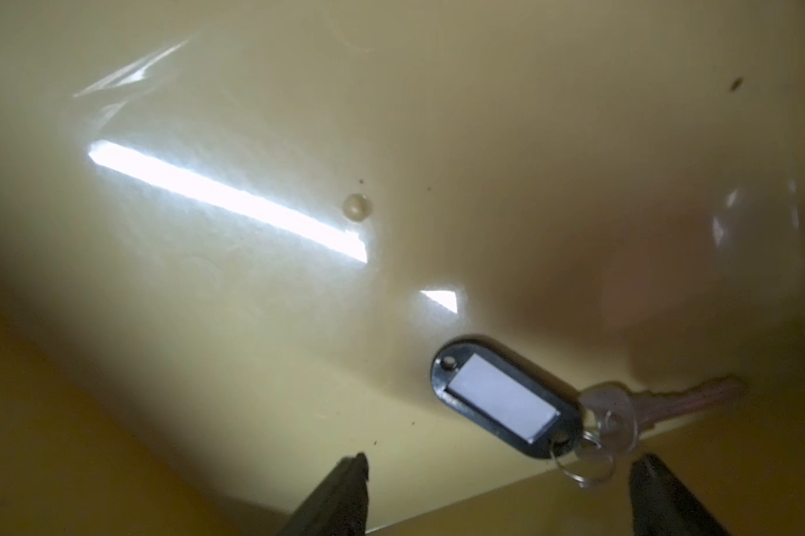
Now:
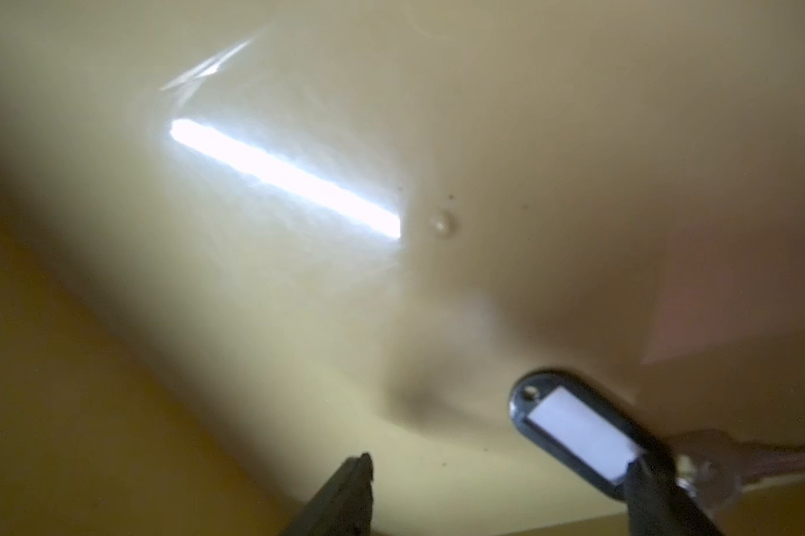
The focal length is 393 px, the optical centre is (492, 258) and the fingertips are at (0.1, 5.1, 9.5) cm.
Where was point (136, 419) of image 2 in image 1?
[42, 420]
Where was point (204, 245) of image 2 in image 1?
[121, 238]
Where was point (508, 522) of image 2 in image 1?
[442, 495]
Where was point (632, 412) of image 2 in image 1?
[540, 373]
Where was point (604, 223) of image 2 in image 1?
[500, 200]
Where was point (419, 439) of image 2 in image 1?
[348, 420]
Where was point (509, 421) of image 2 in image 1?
[432, 392]
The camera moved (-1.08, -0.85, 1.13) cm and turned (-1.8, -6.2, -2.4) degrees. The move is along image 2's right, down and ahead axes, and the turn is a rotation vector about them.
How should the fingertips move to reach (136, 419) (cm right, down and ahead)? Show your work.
Match in image 1: (42, 420)
Lens distortion: small
Corrected for the turn = (42, 420) rotated by (1.8, 6.2, 2.4) degrees = (129, 374)
Disparity in y = 374 − 419 = -45 px
Pixels from centre = 374 − 258 = 116 px
Depth = (focal length × move down − pixels from centre × move ahead) ÷ disparity = (393 × (-0.85) − 116 × 1.13) ÷ (-45) = (-334.05 − 131.08) ÷ (-45) = -465.13 ÷ (-45) = 10.3 cm
Right of the camera ≈ -9.4 cm
Down from the camera ≈ 4.0 cm
Offset = (right, down, depth) − fingertips = (-9.4, 4.0, 10.3) − (0.1, 5.1, 9.5) = (-9.5, -1.1, 0.8) cm
Would the fingertips close on that exact spot? no
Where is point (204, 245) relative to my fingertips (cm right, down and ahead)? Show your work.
Match in image 1: (121, 238)
Lens distortion: small
Corrected for the turn = (121, 238) rotated by (1.8, 6.2, 2.4) degrees = (195, 215)
Disparity in y = 215 − 245 = -30 px
Pixels from centre = 215 − 258 = -43 px
Depth = (focal length × move down − pixels from centre × move ahead) ÷ disparity = (393 × (-0.85) − (-43) × 1.13) ÷ (-30) = (-334.05 − (-48.59)) ÷ (-30) = -285.46 ÷ (-30) = 9.5 cm
Right of the camera = (x − centre x) × depth ÷ focal length = (204 − 492) × 9.5 ÷ 393 = -7.0 cm
Down from the camera = (y − centre y) × depth ÷ focal length = (245 − 258) × 9.5 ÷ 393 = -0.3 cm
Offset = (right, down, depth) − fingertips = (-7.0, -0.3, 9.5) − (0.1, 5.1, 9.5) = (-7.1, -5.4, 0.0) cm
Would the fingertips close on that exact spot? no
